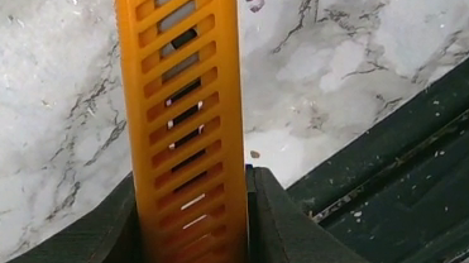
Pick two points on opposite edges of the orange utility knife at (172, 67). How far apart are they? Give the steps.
Physical size ≈ 2.0 cm
Edge pixels: (123, 70), (238, 63)
Size in pixels = √((238 − 123)² + (70 − 63)²) = 115 px
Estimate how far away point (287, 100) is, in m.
0.243
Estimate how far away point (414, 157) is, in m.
0.253
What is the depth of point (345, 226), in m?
0.267
